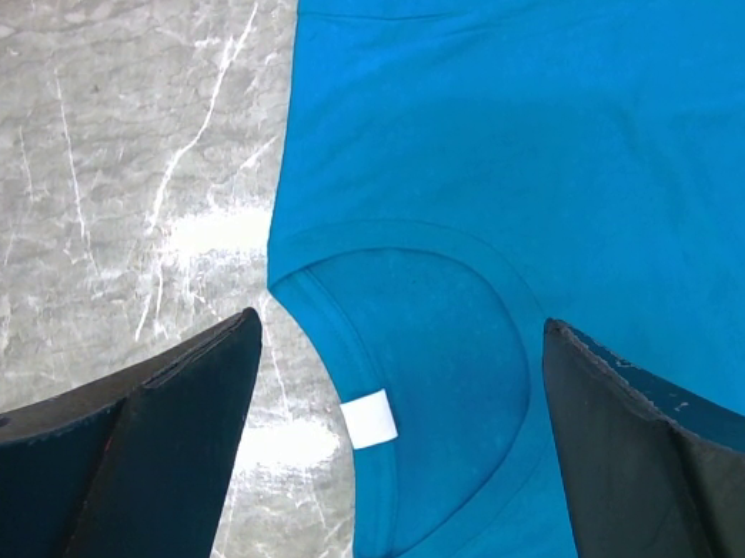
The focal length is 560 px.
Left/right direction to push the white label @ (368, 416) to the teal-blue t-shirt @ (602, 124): right.
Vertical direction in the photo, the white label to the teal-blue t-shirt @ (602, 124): up.
